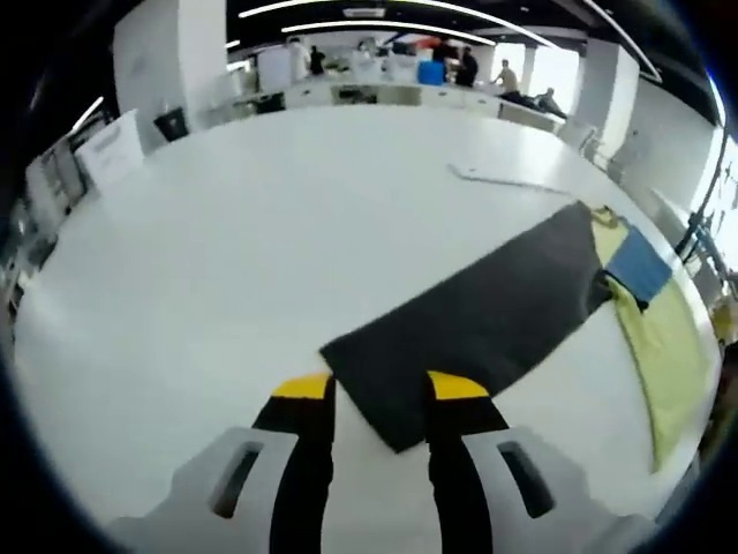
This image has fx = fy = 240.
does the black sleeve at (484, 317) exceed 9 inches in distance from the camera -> No.
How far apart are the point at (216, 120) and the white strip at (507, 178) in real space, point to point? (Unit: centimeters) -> 254.2 centimeters.
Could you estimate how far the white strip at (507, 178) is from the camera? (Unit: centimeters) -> 34.7 centimeters.
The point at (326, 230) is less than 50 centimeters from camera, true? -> Yes.
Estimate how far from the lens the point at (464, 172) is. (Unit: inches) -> 13.4 inches.
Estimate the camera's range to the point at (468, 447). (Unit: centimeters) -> 5.3 centimeters.
